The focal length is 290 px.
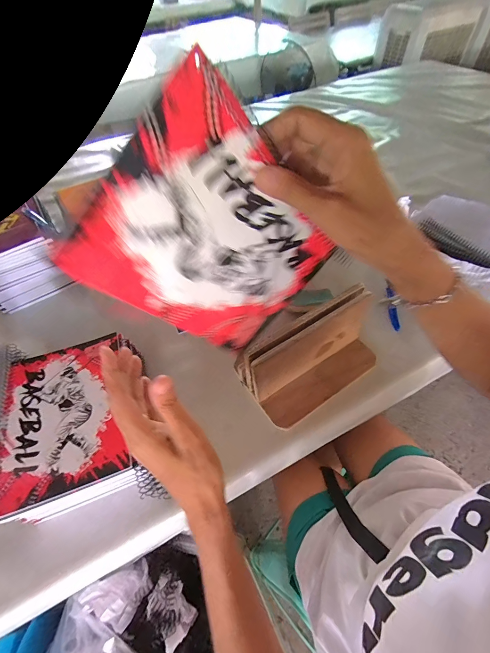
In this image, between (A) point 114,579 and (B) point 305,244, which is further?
(A) point 114,579

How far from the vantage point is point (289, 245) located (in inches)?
10.08

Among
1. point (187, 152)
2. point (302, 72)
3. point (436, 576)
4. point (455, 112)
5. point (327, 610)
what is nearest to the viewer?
point (187, 152)

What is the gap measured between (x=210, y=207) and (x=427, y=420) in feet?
4.138

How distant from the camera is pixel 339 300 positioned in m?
0.390

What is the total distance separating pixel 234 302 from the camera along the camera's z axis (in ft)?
0.882

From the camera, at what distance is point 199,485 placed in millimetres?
238

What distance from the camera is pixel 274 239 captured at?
0.246 metres

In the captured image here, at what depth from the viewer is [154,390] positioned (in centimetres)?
22.4

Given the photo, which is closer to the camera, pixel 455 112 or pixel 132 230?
pixel 132 230

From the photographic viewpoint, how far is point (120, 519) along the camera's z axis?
34.9cm

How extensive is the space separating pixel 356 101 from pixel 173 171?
1290mm

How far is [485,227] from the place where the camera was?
1.915 feet

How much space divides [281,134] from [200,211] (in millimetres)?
76

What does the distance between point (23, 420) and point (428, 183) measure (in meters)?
0.933

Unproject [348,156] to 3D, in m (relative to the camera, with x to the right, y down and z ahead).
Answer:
(0.066, -0.108, 0.183)

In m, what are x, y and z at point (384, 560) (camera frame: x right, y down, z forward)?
(0.161, 0.270, 0.333)

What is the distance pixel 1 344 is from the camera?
506 mm

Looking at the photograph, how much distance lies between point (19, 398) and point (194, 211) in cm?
35.1

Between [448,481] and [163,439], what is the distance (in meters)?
0.478

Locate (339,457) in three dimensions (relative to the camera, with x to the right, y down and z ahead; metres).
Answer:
(0.194, 0.270, 0.593)

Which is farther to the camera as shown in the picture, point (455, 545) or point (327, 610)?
point (327, 610)

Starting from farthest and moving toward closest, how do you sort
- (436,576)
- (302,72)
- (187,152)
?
(302,72) > (436,576) > (187,152)
